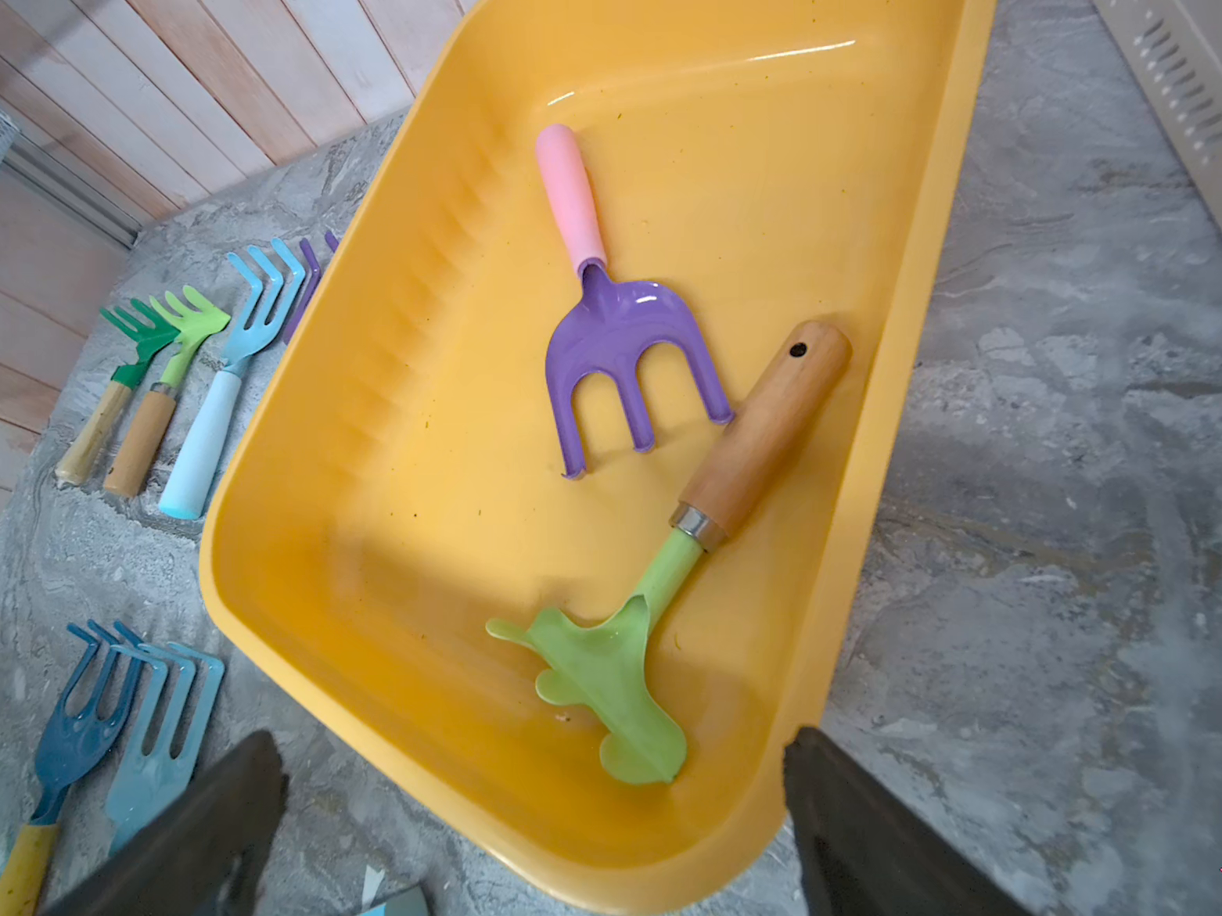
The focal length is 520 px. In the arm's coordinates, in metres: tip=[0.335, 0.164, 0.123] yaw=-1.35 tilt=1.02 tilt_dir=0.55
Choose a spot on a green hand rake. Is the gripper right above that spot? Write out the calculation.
Green hand rake: pixel (611, 683)
Spot straight below the gripper: (676, 757)
Offset right in the image ≈ -0.020 m
Offset up in the image ≈ 0.022 m
Image right, in the arm's axes = (cos(yaw), sin(yaw)) = (cos(-1.35), sin(-1.35)) = (0.219, -0.976)
Image up, in the arm's axes = (-sin(yaw), cos(yaw)) = (0.976, 0.219)
Move = offset right · image right + offset up · image up = -0.020 · (0.219, -0.976) + 0.022 · (0.976, 0.219) = (0.017, 0.024) m
Goal = tip + move = (0.335, 0.164) + (0.017, 0.024) = (0.352, 0.188) m
Length of the move = √(0.017² + 0.024²) = 0.029 m
Lined up (within 0.02 m)? 0.029 ≥ 0.02, so no
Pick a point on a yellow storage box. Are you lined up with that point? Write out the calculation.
Yellow storage box: pixel (385, 404)
Spot straight below the gripper: (676, 757)
Offset right in the image ≈ -0.133 m
Offset up in the image ≈ 0.154 m
Image right, in the arm's axes = (cos(yaw), sin(yaw)) = (cos(-1.35), sin(-1.35)) = (0.219, -0.976)
Image up, in the arm's axes = (-sin(yaw), cos(yaw)) = (0.976, 0.219)
Move = offset right · image right + offset up · image up = -0.133 · (0.219, -0.976) + 0.154 · (0.976, 0.219) = (0.121, 0.164) m
Goal = tip + move = (0.335, 0.164) + (0.121, 0.164) = (0.456, 0.328) m
Length of the move = √(0.121² + 0.164²) = 0.204 m
Lined up (within 0.02 m)? 0.204 ≥ 0.02, so no
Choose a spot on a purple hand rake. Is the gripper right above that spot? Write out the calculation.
Purple hand rake: pixel (619, 340)
Spot straight below the gripper: (676, 757)
Offset right in the image ≈ -0.006 m
Offset up in the image ≈ 0.158 m
Image right, in the arm's axes = (cos(yaw), sin(yaw)) = (cos(-1.35), sin(-1.35)) = (0.219, -0.976)
Image up, in the arm's axes = (-sin(yaw), cos(yaw)) = (0.976, 0.219)
Move = offset right · image right + offset up · image up = -0.006 · (0.219, -0.976) + 0.158 · (0.976, 0.219) = (0.153, 0.040) m
Goal = tip + move = (0.335, 0.164) + (0.153, 0.040) = (0.488, 0.204) m
Length of the move = √(0.153² + 0.040²) = 0.158 m
Lined up (within 0.02 m)? 0.158 ≥ 0.02, so no
